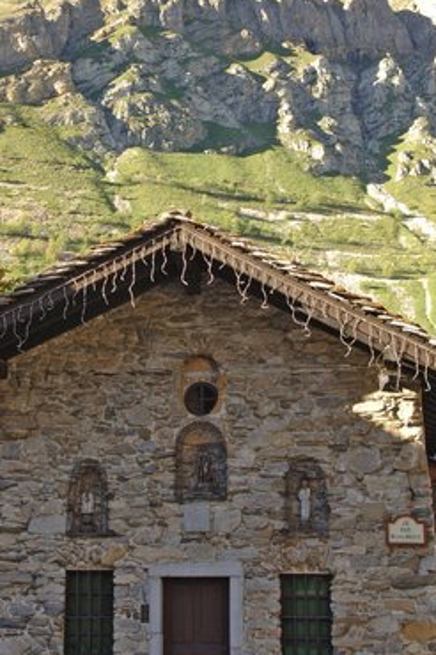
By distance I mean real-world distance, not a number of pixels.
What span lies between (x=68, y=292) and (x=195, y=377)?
219 cm

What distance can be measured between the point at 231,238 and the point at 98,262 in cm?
180

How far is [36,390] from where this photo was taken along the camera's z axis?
1484 cm

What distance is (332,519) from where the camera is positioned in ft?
45.9

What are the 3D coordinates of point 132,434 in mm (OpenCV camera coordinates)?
(-1183, 1471, 14565)

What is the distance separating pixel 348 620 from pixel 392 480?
1.85 meters

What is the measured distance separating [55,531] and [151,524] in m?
1.30

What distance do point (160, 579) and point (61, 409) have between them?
267 cm

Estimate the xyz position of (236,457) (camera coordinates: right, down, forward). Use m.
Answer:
(0.25, 1.74, 14.31)

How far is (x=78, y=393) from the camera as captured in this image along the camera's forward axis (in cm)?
1474

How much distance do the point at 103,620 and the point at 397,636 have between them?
3832mm

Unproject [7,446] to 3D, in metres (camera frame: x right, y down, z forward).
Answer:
(-2.91, 1.66, 14.64)

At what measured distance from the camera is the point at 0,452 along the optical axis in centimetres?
1461

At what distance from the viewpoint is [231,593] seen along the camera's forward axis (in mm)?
14009

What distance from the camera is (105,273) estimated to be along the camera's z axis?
45.4ft

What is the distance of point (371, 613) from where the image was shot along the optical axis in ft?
44.8

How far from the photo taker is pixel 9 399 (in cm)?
1480

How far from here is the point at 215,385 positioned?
1461 cm
